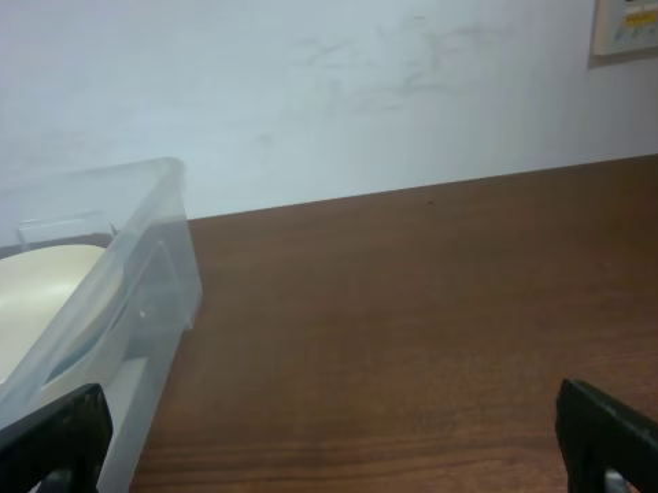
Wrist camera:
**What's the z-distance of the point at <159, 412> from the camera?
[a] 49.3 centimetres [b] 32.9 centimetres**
[b]

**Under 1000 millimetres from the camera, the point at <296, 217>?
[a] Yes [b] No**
[a]

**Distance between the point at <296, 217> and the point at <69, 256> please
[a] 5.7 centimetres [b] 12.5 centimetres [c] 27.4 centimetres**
[c]

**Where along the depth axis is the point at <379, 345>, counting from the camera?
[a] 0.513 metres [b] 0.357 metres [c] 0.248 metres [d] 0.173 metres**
[b]

